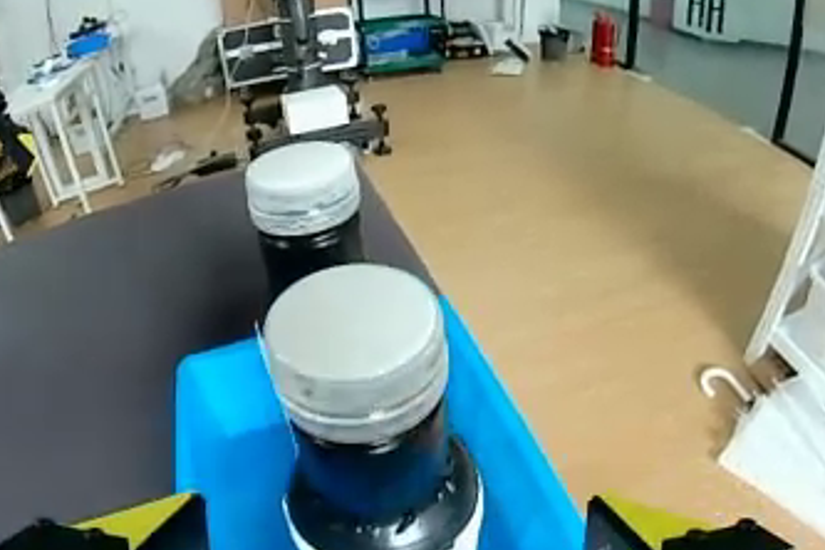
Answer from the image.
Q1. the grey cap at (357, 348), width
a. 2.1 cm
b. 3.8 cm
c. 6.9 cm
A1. b

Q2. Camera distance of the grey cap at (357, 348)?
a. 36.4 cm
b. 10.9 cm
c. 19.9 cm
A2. b

